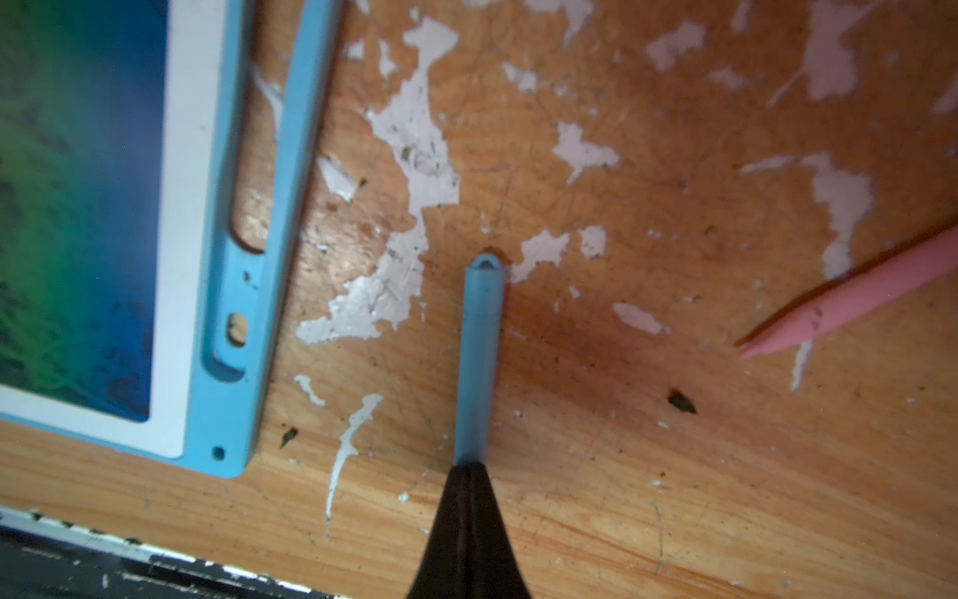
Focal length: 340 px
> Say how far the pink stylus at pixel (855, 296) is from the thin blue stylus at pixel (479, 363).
About 8.8 centimetres.
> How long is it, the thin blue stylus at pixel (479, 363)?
About 5.3 centimetres.
